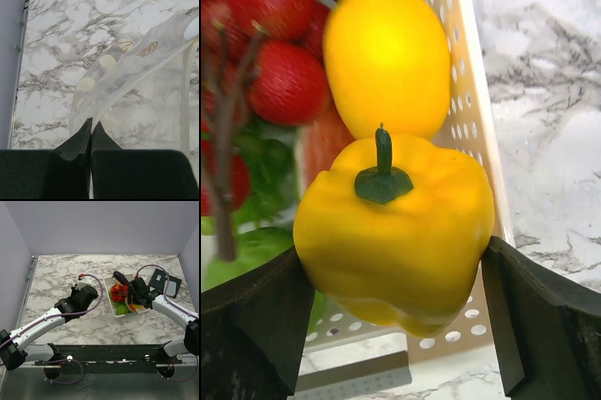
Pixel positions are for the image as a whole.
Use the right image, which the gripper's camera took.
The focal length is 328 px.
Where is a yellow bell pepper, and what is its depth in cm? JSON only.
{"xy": [395, 233], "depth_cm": 10.1}
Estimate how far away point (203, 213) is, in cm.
15.4
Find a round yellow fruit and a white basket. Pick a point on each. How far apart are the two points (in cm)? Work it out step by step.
Round yellow fruit: at (386, 63), depth ≈ 14.6 cm
White basket: at (469, 108), depth ≈ 16.3 cm
Difference across the image ≈ 4.3 cm
Depth difference = 16.3 − 14.6 = 1.7 cm
Straight-line distance = √(difference across the image² + depth difference²) = √(4.3² + 1.7²) = 4.6 cm
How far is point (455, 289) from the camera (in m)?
0.11
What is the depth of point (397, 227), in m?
0.10
